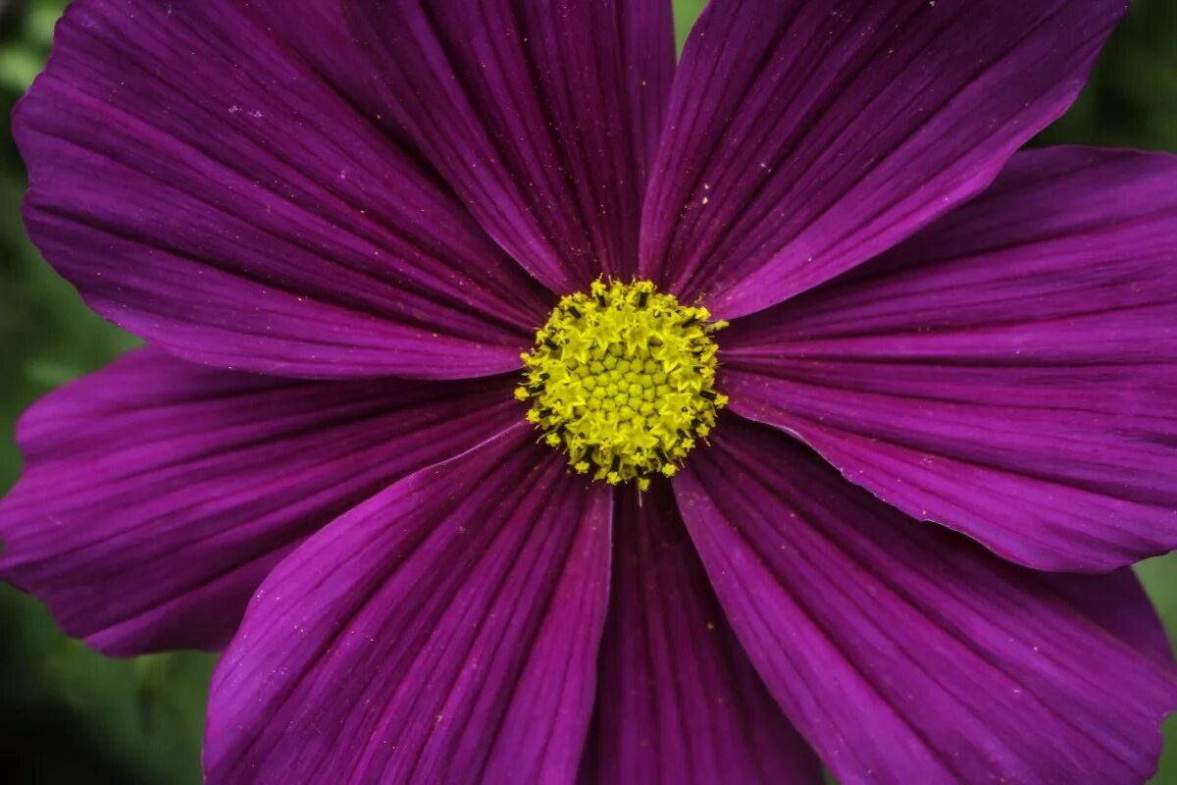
Input: Tell me how wide the flower disc florets at (624, 382) is. (in centimetres)
Output: I'd estimate 1.3 cm.
Input: Let me know the depth of the flower disc florets at (624, 382). (in centimetres)
Output: Depth: 11.8 cm.
